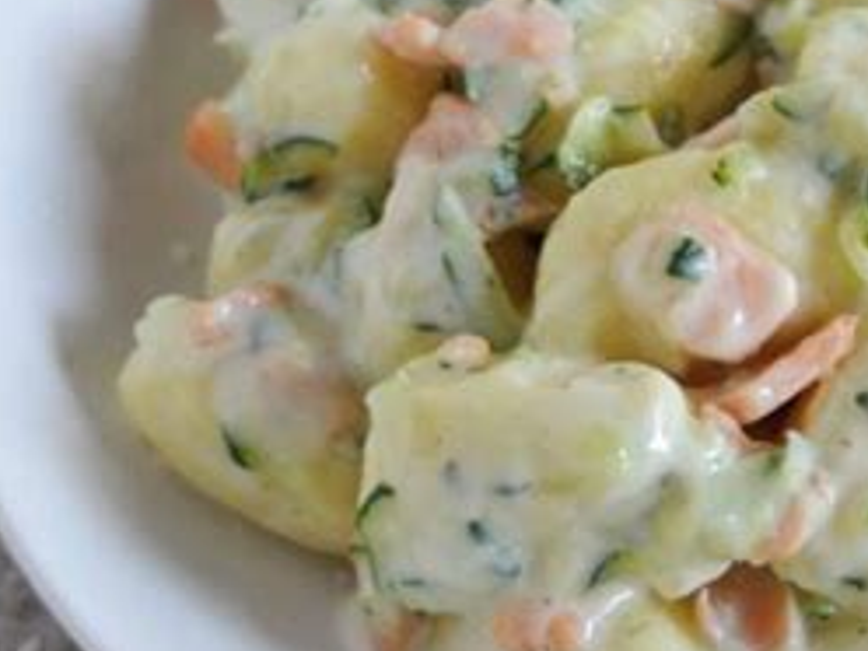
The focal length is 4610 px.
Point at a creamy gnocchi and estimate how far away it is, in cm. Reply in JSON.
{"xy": [824, 218], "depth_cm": 42.6}
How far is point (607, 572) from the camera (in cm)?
41.2
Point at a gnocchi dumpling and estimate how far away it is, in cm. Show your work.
Location: (540, 477)
Edges: (365, 477), (803, 491)
Size in pixels = √((803 − 365)² + (491 − 477)²) = 438 px
Real size ≈ 3.9 cm
Depth = focal length × real size ÷ size in pixels = 4610 × 3.9 ÷ 438 = 41.0 cm
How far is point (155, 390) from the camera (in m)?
0.441
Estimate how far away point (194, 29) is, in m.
0.496
